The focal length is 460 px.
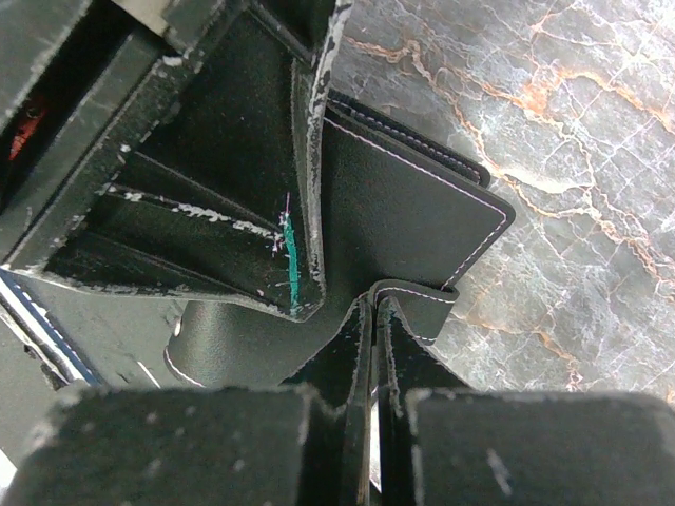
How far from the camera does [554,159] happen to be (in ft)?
0.505

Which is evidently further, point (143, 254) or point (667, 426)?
point (143, 254)

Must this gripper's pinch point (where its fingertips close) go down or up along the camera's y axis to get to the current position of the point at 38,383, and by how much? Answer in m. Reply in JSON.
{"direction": "down", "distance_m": 0.036}

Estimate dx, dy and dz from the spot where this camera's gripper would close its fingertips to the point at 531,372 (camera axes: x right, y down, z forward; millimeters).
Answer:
(62, 29, 19)

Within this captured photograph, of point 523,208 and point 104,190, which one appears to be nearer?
point 104,190

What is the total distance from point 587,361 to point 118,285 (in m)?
0.158

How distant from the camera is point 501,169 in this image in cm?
15.7

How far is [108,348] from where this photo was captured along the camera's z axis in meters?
0.193

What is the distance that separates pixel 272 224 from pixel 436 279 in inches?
2.58

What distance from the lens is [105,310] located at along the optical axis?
190 millimetres

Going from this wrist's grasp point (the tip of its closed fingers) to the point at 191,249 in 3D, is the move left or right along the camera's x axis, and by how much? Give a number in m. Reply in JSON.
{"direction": "left", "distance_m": 0.047}

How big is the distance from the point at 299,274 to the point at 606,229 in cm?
11.1

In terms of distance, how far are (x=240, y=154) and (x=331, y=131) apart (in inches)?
1.39

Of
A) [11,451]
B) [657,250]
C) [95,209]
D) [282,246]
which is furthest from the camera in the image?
[11,451]

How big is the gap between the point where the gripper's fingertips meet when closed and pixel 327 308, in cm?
1.9

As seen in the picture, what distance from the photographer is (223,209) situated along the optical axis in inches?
4.11

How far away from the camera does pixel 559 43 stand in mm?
147

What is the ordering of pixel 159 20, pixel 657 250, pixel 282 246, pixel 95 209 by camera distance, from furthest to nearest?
pixel 657 250 → pixel 282 246 → pixel 95 209 → pixel 159 20

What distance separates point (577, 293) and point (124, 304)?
0.574 feet

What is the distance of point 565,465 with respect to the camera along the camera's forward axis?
0.096 ft

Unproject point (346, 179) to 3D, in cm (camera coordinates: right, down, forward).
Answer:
(0.3, -2.2, 13.5)

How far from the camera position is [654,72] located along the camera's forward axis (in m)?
0.144

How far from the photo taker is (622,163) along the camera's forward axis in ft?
0.493

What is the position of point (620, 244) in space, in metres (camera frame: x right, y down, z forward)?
(0.102, -0.003, 0.155)

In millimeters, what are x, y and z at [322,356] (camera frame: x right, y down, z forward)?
(-3, 21, 95)

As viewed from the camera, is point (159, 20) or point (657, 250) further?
point (657, 250)

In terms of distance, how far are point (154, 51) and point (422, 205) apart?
3.53 inches
